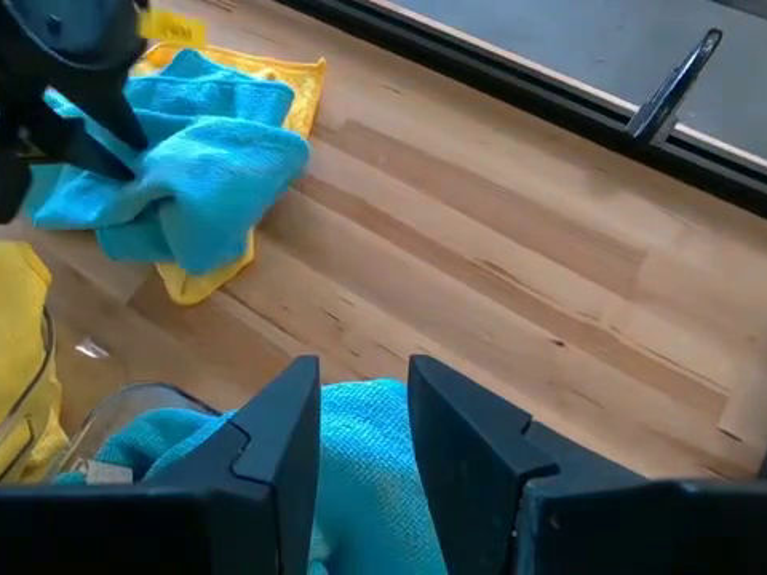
Q1. Before grasping the yellow towel at (306, 93), should you move the gripper right?
A1. no

Q2. Alignment to the teal-blue towel at (210, 178), two components please: lateral and vertical.
A2. left by 3.1 inches / up by 0.4 inches

Q3. How far is the yellow towel at (306, 93) from the tool's pointing line, up or down, in the wrist camera image?
A3. up by 2.2 inches

Q4. Does the TCP fall short of the yellow towel at (306, 93) after 8 inches along its heading?
A4. yes

